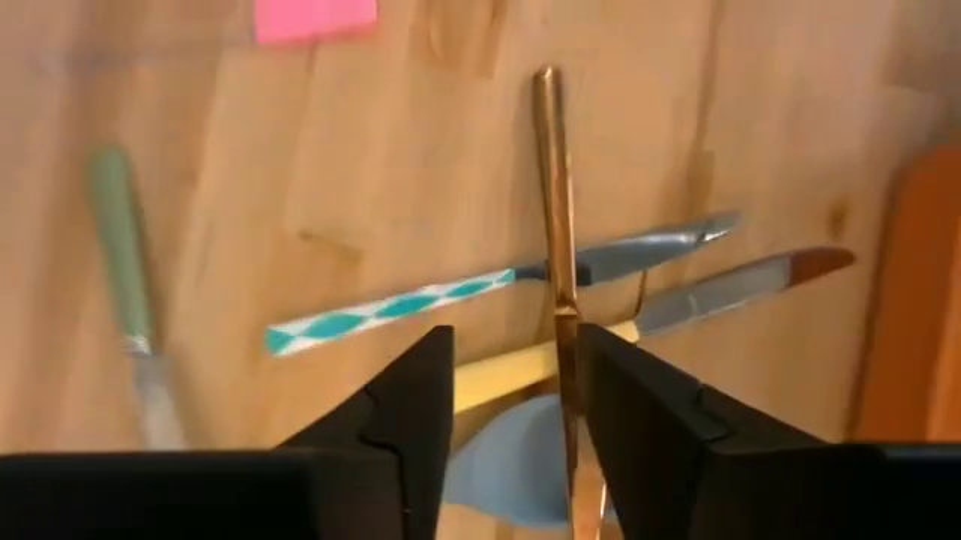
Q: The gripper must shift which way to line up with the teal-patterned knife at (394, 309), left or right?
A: left
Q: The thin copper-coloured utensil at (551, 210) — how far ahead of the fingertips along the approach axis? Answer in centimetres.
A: ~12.9 centimetres
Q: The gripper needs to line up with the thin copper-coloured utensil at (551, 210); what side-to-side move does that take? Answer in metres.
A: right 0.024 metres
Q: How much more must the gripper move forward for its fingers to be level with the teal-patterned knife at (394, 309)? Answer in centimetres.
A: ~11.0 centimetres
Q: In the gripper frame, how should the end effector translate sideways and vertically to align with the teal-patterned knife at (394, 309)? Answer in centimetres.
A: left 5.0 centimetres, then down 4.2 centimetres
